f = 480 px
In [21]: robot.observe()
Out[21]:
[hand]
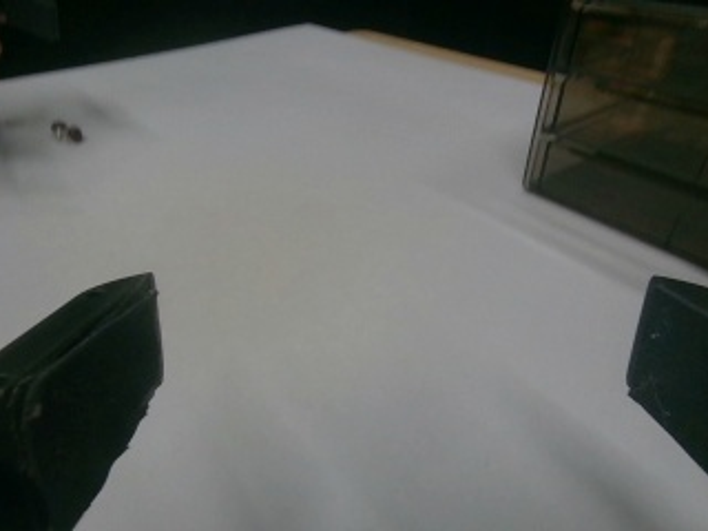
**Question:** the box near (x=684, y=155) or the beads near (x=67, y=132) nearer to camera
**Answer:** the box

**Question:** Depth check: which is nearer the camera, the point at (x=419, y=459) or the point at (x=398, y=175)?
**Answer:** the point at (x=419, y=459)

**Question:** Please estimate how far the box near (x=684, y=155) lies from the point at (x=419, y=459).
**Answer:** 17.6 centimeters

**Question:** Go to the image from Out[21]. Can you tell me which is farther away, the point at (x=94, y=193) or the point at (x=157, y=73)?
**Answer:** the point at (x=157, y=73)

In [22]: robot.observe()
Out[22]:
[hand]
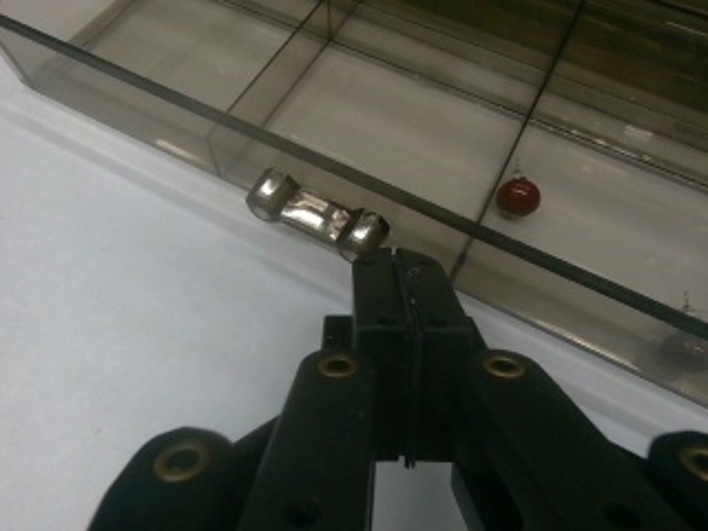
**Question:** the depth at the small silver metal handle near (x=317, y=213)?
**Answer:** 11.5 centimeters

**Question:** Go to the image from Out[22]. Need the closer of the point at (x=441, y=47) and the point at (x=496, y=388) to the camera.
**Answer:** the point at (x=496, y=388)

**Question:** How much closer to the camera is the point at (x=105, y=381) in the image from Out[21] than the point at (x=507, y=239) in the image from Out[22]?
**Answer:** 3.0 centimeters

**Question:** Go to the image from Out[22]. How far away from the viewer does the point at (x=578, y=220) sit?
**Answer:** 13.6 centimeters

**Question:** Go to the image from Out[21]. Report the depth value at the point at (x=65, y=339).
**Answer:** 6.5 centimeters

